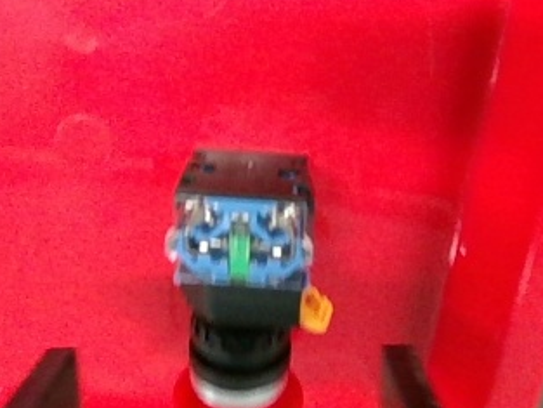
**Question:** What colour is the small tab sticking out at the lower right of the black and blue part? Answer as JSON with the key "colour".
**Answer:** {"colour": "yellow-orange"}

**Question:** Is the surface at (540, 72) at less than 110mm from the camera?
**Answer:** no

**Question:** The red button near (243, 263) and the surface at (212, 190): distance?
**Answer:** 20mm

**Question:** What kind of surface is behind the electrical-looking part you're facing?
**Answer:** A smooth red surface

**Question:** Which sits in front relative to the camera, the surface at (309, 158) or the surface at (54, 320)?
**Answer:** the surface at (309, 158)

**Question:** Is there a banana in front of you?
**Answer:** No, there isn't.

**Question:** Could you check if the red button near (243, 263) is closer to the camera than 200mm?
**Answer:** yes

